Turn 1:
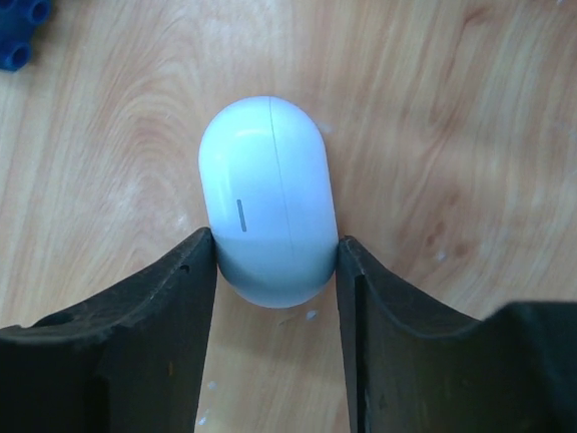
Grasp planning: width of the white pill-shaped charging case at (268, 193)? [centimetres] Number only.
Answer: 3.8
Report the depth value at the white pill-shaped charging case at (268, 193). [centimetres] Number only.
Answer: 12.7
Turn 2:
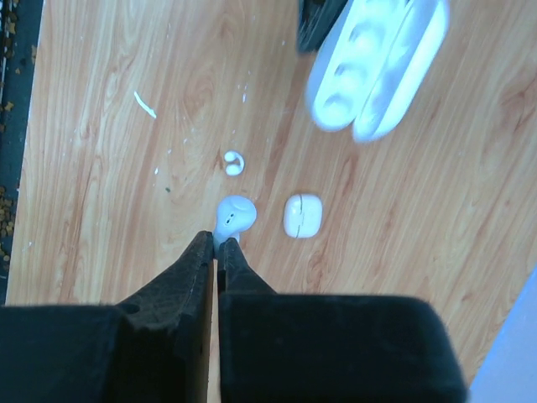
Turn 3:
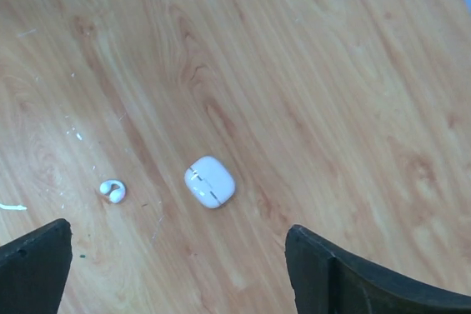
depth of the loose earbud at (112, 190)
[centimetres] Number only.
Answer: 39.7
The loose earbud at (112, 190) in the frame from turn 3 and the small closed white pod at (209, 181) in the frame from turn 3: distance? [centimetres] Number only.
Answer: 10.9
